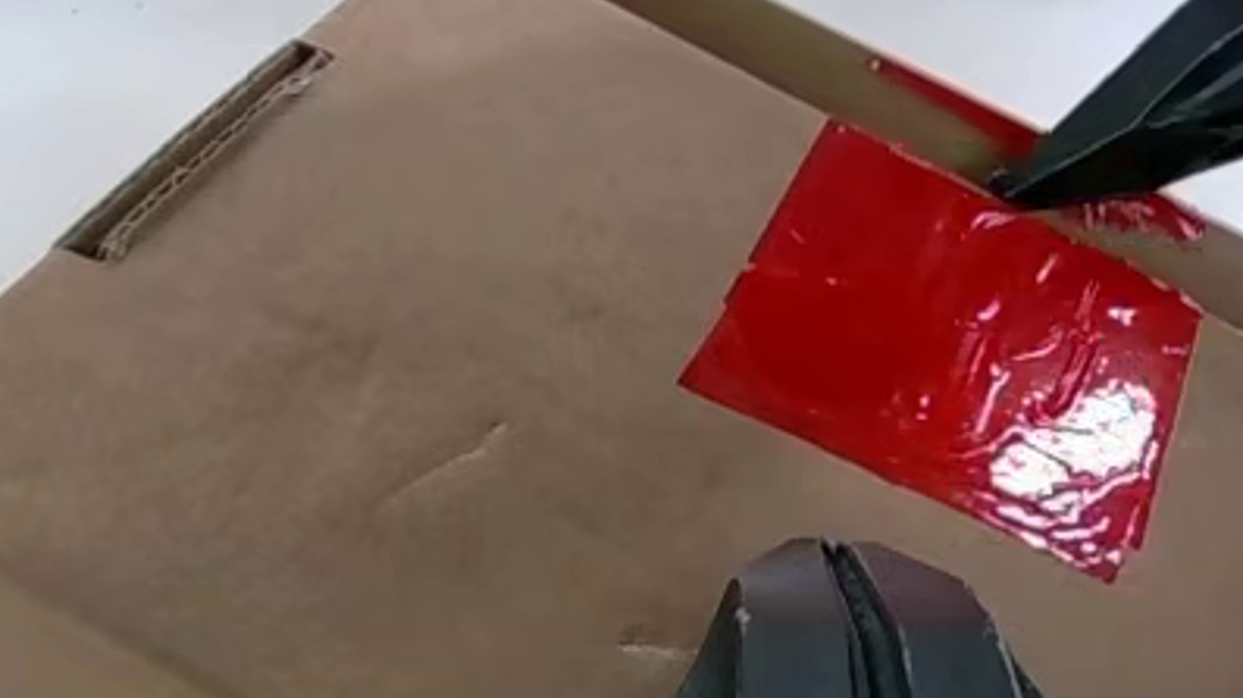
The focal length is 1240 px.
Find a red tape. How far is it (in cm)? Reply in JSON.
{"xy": [918, 327], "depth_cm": 12.7}
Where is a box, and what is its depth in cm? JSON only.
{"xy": [327, 511], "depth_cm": 9.9}
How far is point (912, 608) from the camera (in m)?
0.087
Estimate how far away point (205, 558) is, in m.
0.095
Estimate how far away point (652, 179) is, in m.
0.128
